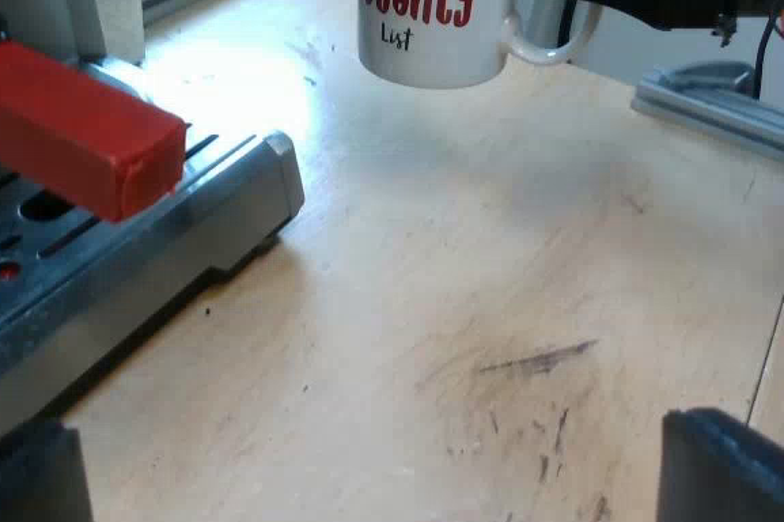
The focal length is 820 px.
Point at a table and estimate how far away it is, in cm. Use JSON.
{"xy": [458, 284], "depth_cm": 43.1}
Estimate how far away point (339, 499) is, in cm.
32.6
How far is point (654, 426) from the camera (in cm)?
37.4
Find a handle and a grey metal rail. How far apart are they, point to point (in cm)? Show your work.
Handle: at (57, 121), depth ≈ 15.2 cm
Grey metal rail: at (709, 97), depth ≈ 58.2 cm
Gap across the image ≈ 31.8 cm
Depth gap = 58.2 − 15.2 = 43.0 cm
Distance = √(gap across the image² + depth gap²) = √(31.8² + 43.0²) = 53.5 cm
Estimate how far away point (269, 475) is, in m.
0.331
